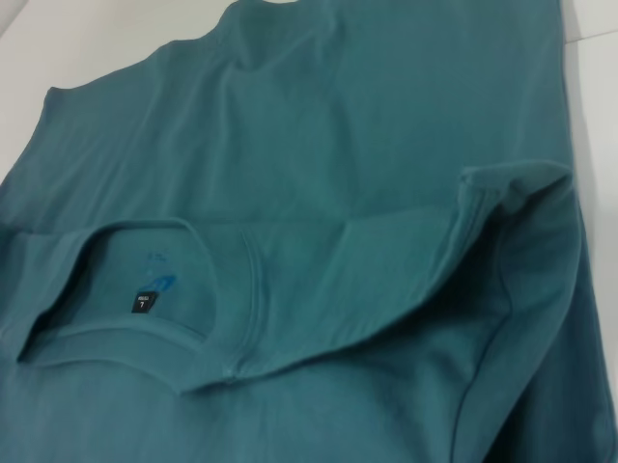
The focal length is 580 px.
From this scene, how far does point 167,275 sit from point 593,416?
0.819 ft

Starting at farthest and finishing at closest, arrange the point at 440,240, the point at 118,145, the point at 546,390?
the point at 118,145 > the point at 440,240 > the point at 546,390

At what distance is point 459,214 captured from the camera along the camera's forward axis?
0.263 metres

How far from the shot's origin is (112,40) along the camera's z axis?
67.2cm

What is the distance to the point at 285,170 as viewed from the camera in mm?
368

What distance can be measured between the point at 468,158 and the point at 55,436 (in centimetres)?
27.0

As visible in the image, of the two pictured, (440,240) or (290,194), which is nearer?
(440,240)

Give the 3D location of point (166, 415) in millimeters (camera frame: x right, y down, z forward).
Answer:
(-74, 91, 295)

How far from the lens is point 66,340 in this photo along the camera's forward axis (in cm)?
37.7

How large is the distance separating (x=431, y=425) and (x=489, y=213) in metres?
0.096

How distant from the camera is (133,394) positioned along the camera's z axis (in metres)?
0.314

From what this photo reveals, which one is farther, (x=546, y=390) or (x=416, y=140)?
(x=416, y=140)

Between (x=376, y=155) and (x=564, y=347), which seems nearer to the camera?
(x=564, y=347)

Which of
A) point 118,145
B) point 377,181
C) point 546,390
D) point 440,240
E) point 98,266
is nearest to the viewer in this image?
point 546,390

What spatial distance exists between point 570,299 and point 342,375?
9.9 centimetres

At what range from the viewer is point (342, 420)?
244mm

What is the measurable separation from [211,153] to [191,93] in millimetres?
101

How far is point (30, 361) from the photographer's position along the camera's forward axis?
1.250ft

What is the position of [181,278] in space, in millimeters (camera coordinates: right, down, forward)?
(-81, 27, 356)

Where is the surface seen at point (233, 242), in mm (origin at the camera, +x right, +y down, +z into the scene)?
(-49, 5, 351)

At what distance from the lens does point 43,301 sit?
416mm

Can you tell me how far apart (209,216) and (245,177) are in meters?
0.035

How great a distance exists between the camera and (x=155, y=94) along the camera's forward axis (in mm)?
525
